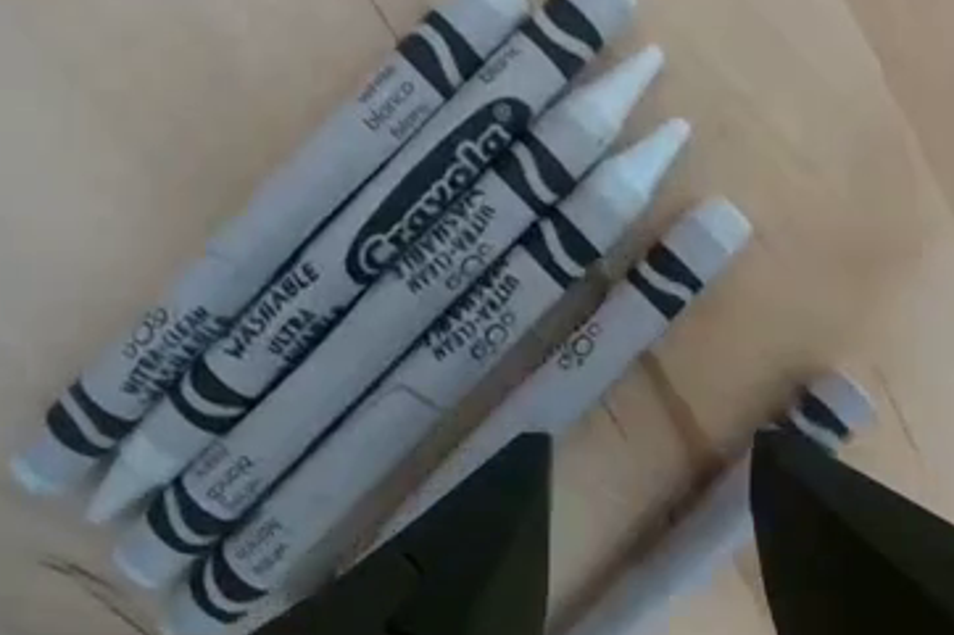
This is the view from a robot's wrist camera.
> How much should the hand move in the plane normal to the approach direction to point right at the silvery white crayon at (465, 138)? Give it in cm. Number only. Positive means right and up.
(-2.4, 4.0)
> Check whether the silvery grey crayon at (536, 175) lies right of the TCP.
No
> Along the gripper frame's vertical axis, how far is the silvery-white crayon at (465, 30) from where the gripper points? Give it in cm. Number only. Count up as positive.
5.2
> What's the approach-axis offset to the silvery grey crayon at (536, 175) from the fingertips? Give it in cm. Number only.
0.6
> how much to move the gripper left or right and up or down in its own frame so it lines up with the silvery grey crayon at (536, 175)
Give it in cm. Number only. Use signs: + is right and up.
(-1.6, 3.6)
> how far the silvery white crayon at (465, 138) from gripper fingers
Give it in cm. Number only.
4.7
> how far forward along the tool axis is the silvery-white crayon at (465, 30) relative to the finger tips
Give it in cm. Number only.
0.8
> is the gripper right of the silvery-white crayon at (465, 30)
Yes
